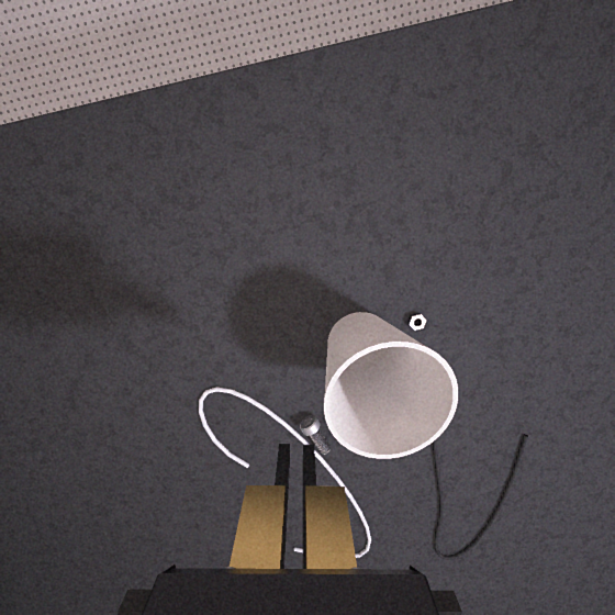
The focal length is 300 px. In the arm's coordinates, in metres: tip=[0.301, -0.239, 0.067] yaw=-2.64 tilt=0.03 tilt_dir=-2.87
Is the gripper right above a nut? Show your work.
Nut: at (418, 324)
Spot straight below the gripper: (295, 347)
Error right in the picture ≈ 0.109 m
Error up in the picture ≈ 0.026 m
Picture right, in the arm's axes = (cos(yaw), sin(yaw)) = (cos(-2.64), sin(-2.64)) = (-0.877, -0.481)
Picture up, in the arm's axes = (-sin(yaw), cos(yaw)) = (0.481, -0.877)
Move = error right · picture right + error up · picture up = 0.109 · (-0.877, -0.481) + 0.026 · (0.481, -0.877) = (-0.083, -0.075) m
Goal = tip + move = (0.301, -0.239) + (-0.083, -0.075) = (0.218, -0.314) m
Length of the move = √((-0.083)² + (-0.075)²) = 0.112 m
Lined up (within 0.02 m)? 0.112 ≥ 0.02, so no
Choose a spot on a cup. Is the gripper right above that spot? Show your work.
Cup: at (384, 389)
Spot straight below the gripper: (295, 347)
Error right in the picture ≈ 0.074 m
Error up in the picture ≈ -0.020 m
Picture right, in the arm's axes = (cos(yaw), sin(yaw)) = (cos(-2.64), sin(-2.64)) = (-0.877, -0.481)
Picture up, in the arm's axes = (-sin(yaw), cos(yaw)) = (0.481, -0.877)
Move = error right · picture right + error up · picture up = 0.074 · (-0.877, -0.481) + (-0.020) · (0.481, -0.877) = (-0.075, -0.018) m
Goal = tip + move = (0.301, -0.239) + (-0.075, -0.018) = (0.226, -0.257) m
Length of the move = √((-0.075)² + (-0.018)²) = 0.077 m
Lined up (within 0.02 m)? 0.077 ≥ 0.02, so no
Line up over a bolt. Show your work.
Bolt: at (315, 434)
Spot straight below the gripper: (295, 347)
Error right in the picture ≈ 0.021 m
Error up in the picture ≈ -0.083 m
Picture right, in the arm's axes = (cos(yaw), sin(yaw)) = (cos(-2.64), sin(-2.64)) = (-0.877, -0.481)
Picture up, in the arm's axes = (-sin(yaw), cos(yaw)) = (0.481, -0.877)
Move = error right · picture right + error up · picture up = 0.021 · (-0.877, -0.481) + (-0.083) · (0.481, -0.877) = (-0.058, 0.063) m
Goal = tip + move = (0.301, -0.239) + (-0.058, 0.063) = (0.243, -0.176) m
Length of the move = √((-0.058)² + 0.063²) = 0.086 m
Lined up before the move (within 0.02 m)? 0.086 ≥ 0.02, so no
